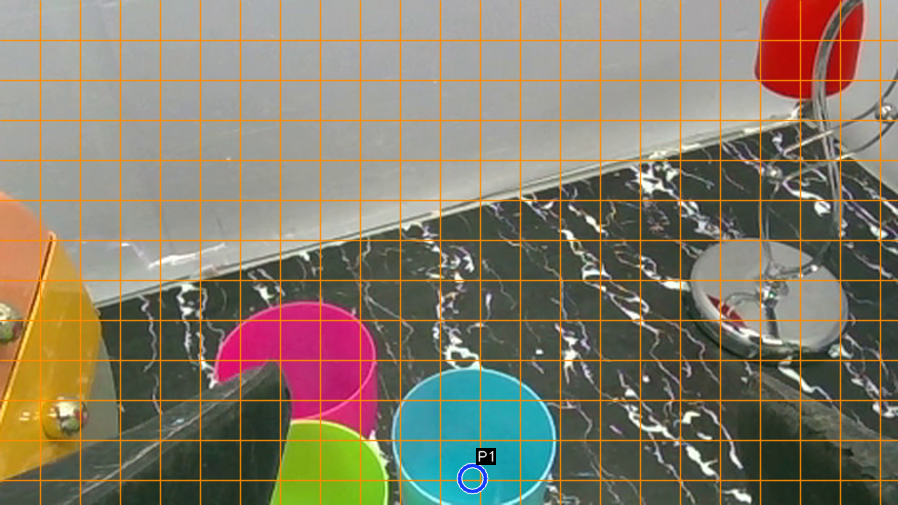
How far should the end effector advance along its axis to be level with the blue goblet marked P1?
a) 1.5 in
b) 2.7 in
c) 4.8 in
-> c) 4.8 in
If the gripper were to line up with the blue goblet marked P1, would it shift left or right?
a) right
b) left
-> b) left
